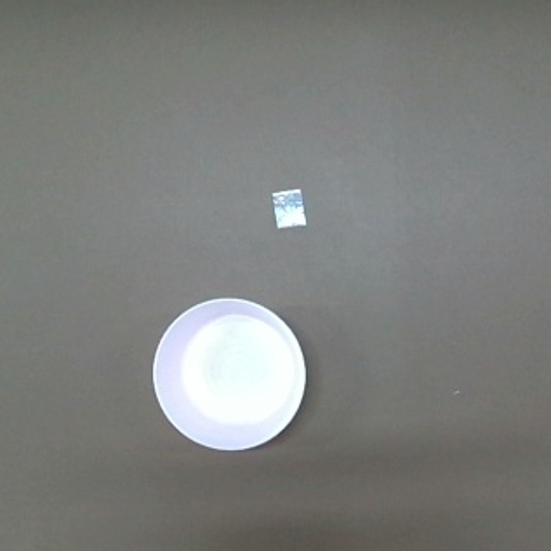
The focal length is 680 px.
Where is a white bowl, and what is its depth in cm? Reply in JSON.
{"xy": [228, 362], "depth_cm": 56.8}
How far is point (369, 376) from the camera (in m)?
0.57
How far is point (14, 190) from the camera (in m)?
0.56
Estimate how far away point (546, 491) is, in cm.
56.9
